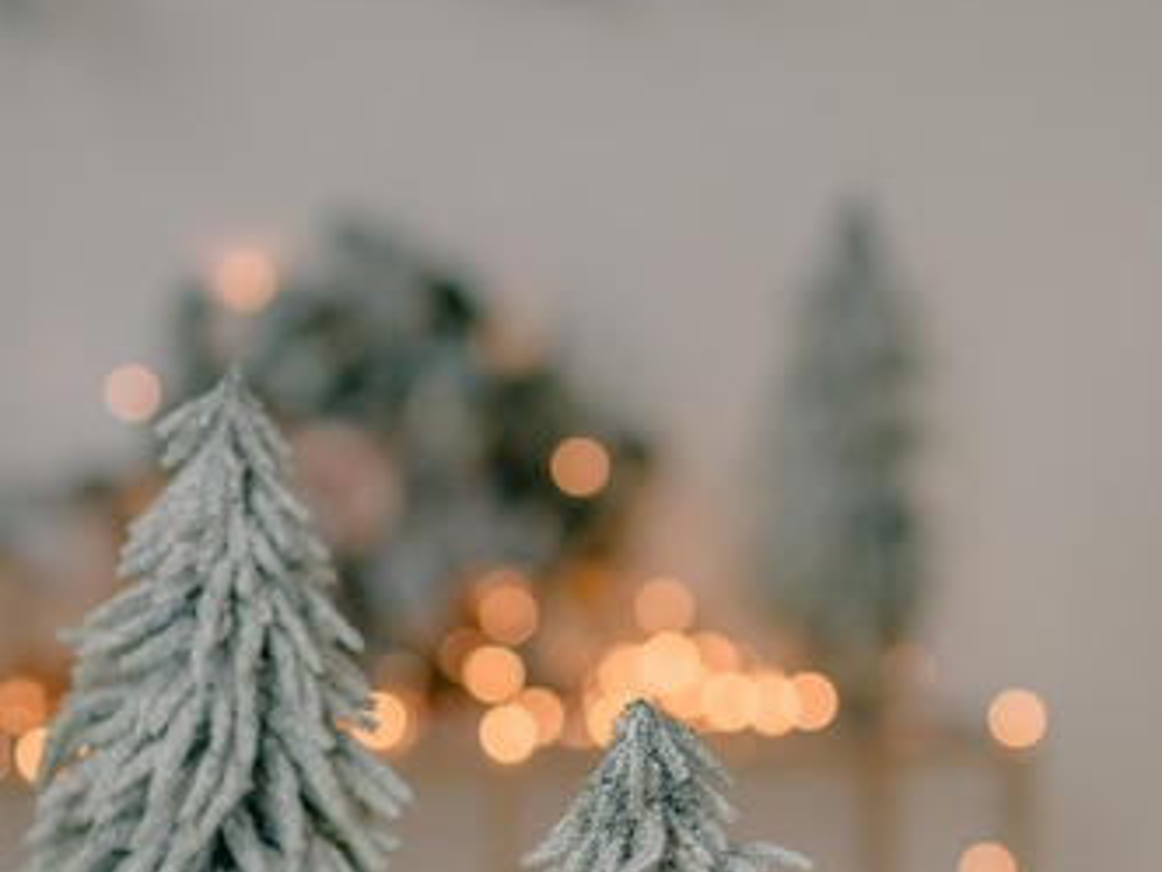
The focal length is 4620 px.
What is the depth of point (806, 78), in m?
3.165
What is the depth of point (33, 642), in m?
2.885
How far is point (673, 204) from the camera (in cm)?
312.5
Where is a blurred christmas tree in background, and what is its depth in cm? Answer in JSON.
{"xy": [845, 474], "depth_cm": 317.4}
